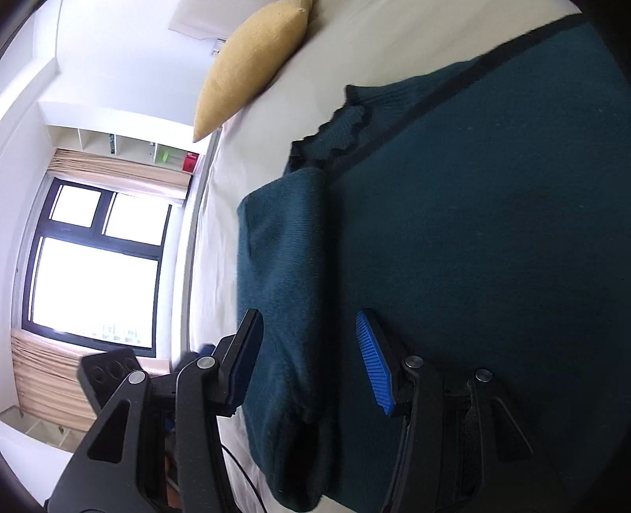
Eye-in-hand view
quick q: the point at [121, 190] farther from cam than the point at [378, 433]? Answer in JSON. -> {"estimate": true}
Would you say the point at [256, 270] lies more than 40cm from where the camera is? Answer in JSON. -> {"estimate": false}
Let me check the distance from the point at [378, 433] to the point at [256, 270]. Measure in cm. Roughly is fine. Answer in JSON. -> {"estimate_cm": 14}
